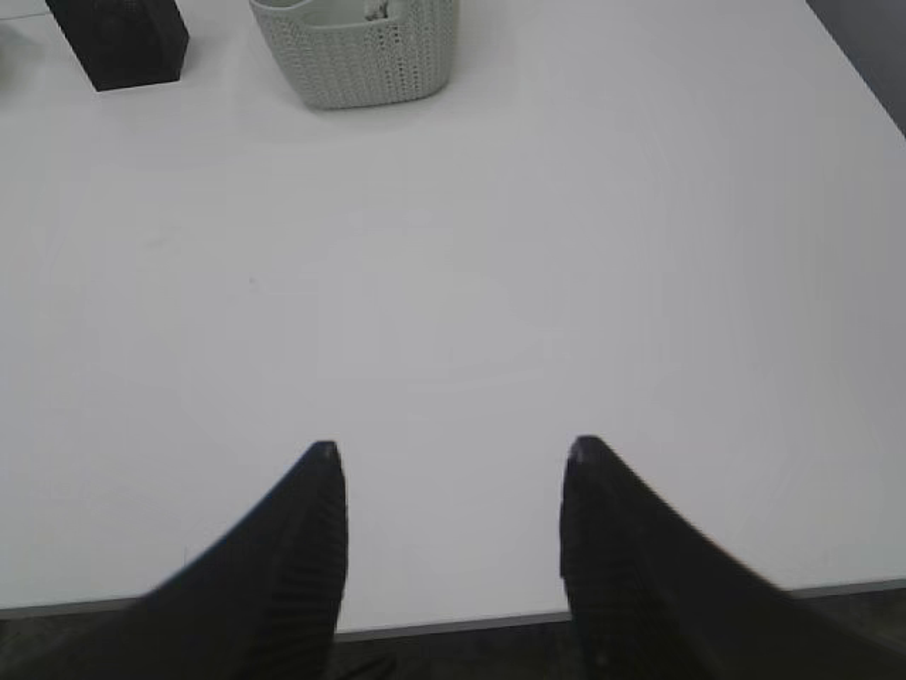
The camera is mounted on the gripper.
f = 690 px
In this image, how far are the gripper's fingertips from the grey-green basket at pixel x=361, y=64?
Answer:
44.3 cm
